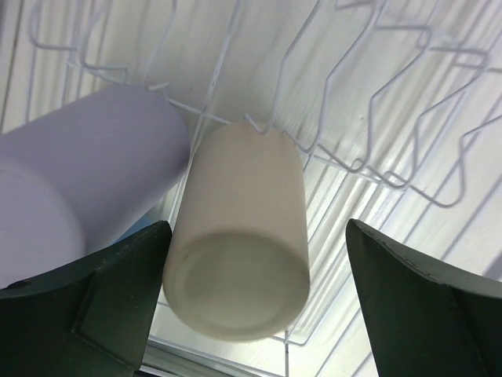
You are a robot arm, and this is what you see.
Query: If the next step is grabbing the lavender tumbler, which way, left or right in the camera image, should the gripper head?
Result: left
Query: If you scanned the image starting at its right edge, which would you reach last, the lavender tumbler or the beige cup?
Result: the lavender tumbler
Query: Measured horizontally, which side edge of the photo is a shorter distance from the dish rack at 382,88: left or right?
Result: right
